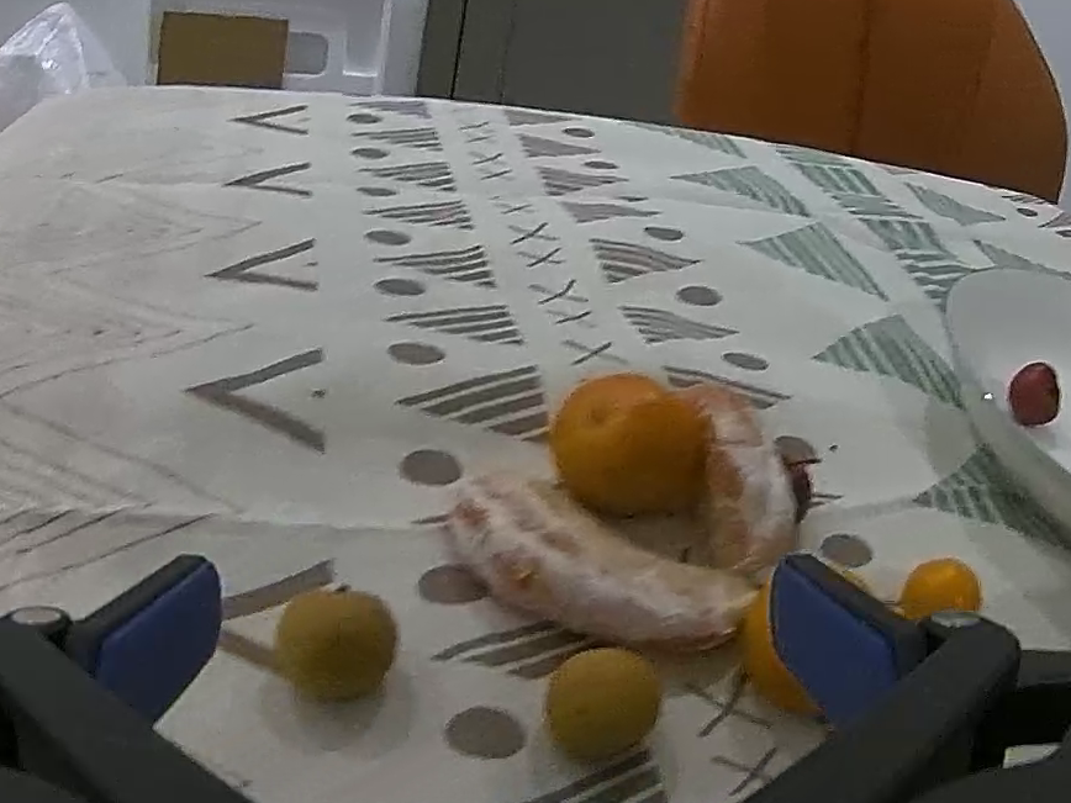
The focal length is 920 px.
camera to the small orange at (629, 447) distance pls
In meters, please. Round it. 0.25 m.
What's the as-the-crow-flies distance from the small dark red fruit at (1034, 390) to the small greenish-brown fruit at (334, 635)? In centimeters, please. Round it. 28 cm.
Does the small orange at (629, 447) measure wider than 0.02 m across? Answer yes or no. Yes.
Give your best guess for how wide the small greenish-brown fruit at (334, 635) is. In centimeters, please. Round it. 3 cm.
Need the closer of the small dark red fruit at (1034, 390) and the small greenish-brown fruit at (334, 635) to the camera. The small greenish-brown fruit.
